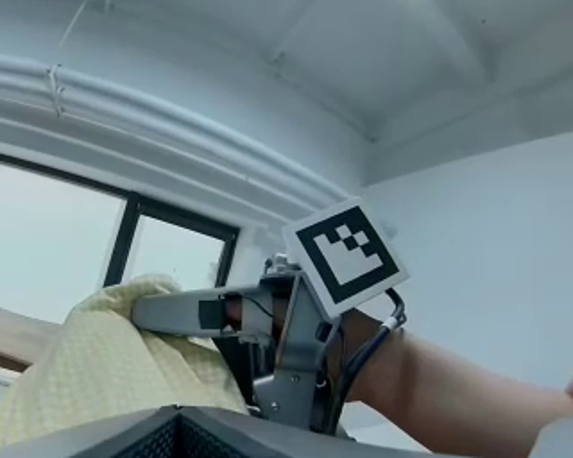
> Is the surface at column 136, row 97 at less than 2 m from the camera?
yes
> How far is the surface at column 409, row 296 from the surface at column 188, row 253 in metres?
The real-world distance between the surface at column 409, row 296 and the surface at column 188, row 253 is approximately 1.86 m.
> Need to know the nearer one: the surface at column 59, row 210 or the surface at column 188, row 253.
Looking at the surface at column 59, row 210 and the surface at column 188, row 253, what sits nearer the lens is the surface at column 59, row 210.
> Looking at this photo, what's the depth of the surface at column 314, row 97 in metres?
The estimated depth of the surface at column 314, row 97 from the camera is 2.84 m.
